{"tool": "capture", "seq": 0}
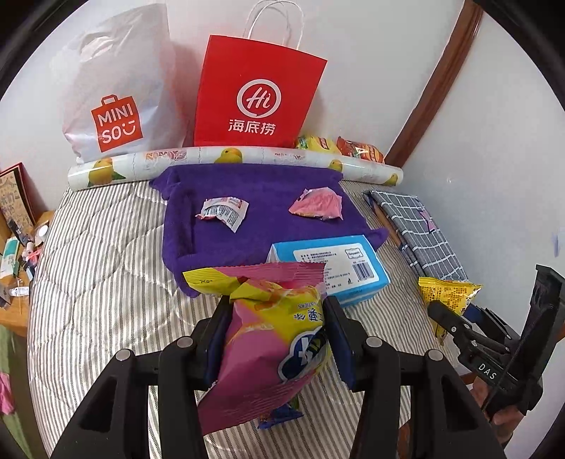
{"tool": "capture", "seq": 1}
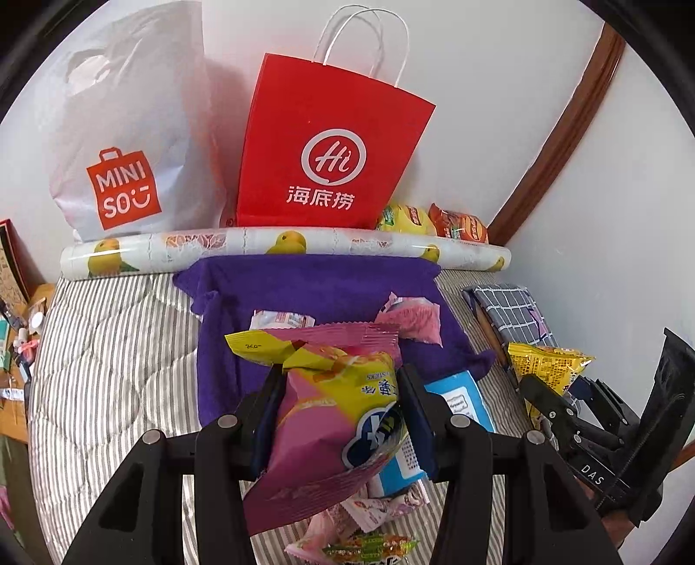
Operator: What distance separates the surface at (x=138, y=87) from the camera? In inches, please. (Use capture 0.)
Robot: ~8.5 inches
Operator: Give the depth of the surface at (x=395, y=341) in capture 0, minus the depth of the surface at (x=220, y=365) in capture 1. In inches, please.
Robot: 2.3 inches
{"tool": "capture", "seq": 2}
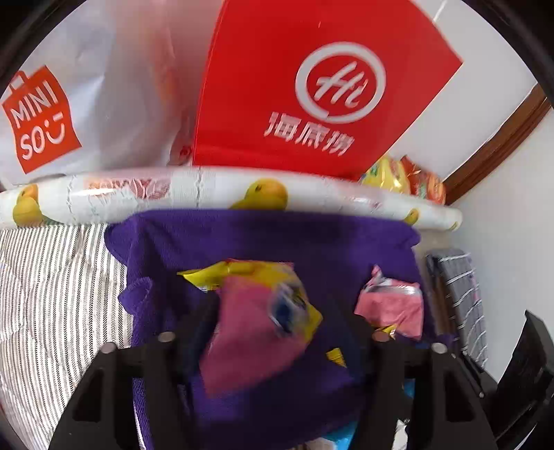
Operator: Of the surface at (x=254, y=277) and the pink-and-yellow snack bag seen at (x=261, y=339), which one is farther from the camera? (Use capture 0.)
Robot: the surface at (x=254, y=277)
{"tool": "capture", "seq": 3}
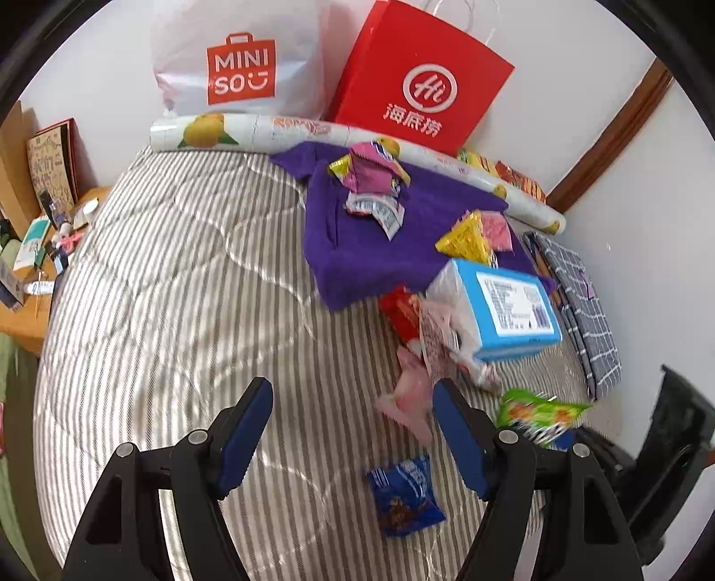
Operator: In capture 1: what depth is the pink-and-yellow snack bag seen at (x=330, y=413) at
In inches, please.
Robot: ~3.0 inches
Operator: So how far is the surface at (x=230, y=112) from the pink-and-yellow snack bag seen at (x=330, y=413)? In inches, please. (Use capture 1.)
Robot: ~16.2 inches
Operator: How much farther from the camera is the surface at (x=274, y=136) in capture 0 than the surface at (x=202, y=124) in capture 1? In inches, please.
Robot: 7.8 inches
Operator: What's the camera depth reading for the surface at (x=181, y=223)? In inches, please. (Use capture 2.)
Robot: ~6.5 inches
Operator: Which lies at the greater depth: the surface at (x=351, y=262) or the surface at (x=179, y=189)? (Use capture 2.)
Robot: the surface at (x=351, y=262)
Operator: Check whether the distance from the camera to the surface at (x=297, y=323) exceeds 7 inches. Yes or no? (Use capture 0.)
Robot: no
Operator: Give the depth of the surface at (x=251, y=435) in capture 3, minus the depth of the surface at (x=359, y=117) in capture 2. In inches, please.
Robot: -3.4 inches
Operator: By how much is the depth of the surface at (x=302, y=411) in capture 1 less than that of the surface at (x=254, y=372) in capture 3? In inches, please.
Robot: 4.3 inches
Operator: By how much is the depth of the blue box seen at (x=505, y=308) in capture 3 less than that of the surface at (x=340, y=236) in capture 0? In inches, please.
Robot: 5.6 inches
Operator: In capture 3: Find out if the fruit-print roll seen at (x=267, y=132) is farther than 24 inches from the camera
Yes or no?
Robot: no
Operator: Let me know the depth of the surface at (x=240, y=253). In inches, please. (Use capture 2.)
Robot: ~7.7 inches
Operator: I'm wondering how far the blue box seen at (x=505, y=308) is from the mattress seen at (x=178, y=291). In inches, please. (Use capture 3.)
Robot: ~11.4 inches
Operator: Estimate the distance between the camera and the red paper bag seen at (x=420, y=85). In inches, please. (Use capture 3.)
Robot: ~11.4 inches
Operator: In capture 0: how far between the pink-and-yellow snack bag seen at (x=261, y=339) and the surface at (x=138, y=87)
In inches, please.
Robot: ~15.0 inches
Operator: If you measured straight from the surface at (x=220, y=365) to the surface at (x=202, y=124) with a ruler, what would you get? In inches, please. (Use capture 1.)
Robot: ~10.5 inches
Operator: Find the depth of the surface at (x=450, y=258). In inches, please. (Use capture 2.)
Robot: ~12.4 inches
